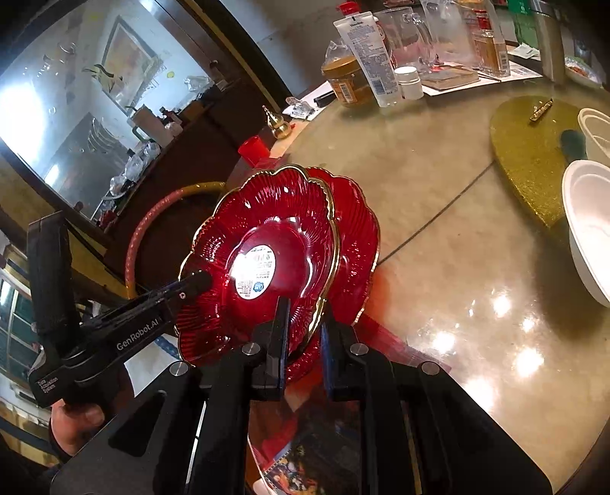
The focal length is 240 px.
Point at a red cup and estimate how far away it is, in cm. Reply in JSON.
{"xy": [252, 150], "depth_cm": 42.8}
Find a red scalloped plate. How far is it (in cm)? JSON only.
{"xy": [267, 243], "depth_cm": 17.7}
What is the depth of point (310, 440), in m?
0.132
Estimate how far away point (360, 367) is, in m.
0.072
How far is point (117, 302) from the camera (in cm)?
85.1
